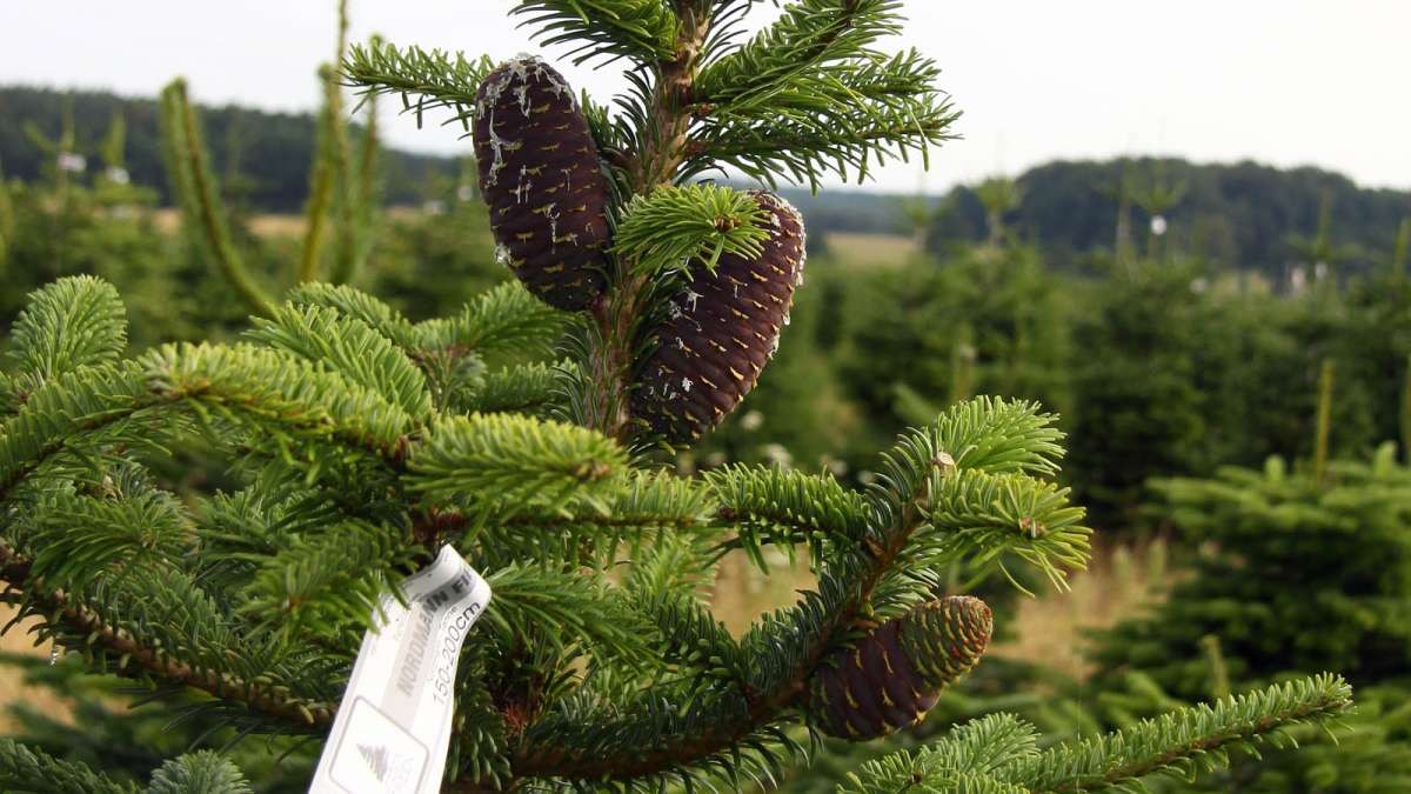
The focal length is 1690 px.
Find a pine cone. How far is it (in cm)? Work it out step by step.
Pixel: (542, 182)
Opposite edges: (514, 61), (573, 309)
Apparent size = √((573 − 514)² + (309 − 61)²) = 255 px
Physical size ≈ 12.4 cm
Depth = focal length × physical size ÷ apparent size = 1690 × 12.4 ÷ 255 = 82.2 cm
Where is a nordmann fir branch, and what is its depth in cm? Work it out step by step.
Pixel: (749, 698)
Opposite edges: (516, 774), (953, 469)
Apparent size = √((953 − 516)² + (774 − 469)²) = 533 px
Physical size ≈ 26.3 cm
Depth = focal length × physical size ÷ apparent size = 1690 × 26.3 ÷ 533 = 83.4 cm
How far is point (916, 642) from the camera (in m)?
0.810
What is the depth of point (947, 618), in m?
0.808
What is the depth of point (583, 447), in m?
0.750
